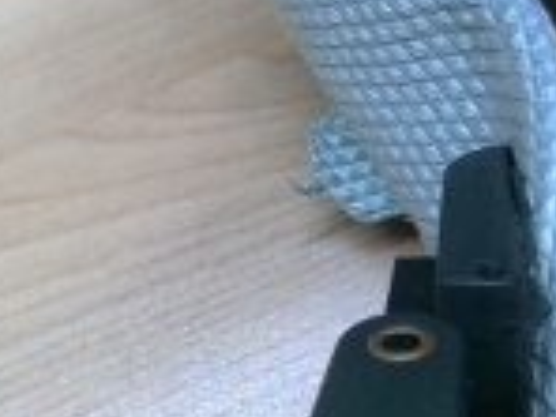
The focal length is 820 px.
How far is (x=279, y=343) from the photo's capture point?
138 millimetres

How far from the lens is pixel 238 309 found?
142mm

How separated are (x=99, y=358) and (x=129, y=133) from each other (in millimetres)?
41

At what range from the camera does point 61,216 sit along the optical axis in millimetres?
153

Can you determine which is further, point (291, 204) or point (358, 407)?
point (291, 204)

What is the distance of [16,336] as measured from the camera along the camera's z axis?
0.146m

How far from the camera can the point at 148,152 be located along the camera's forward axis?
156 mm

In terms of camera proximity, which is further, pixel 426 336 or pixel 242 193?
pixel 242 193

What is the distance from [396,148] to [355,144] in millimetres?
21

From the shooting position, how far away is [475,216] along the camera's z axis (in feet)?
0.275

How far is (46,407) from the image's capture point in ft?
0.459

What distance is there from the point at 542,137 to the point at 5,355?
9.6cm

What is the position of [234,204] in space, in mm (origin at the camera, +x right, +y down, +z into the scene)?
(-7, -1, 150)

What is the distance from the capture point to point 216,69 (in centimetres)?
16.2

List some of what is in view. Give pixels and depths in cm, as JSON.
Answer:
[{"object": "grey cloth", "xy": [426, 24], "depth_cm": 10.3}]

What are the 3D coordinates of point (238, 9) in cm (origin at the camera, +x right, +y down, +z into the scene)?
(-0.7, -4.0, 16.7)

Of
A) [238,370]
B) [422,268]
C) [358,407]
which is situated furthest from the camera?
[238,370]

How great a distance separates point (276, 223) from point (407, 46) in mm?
49
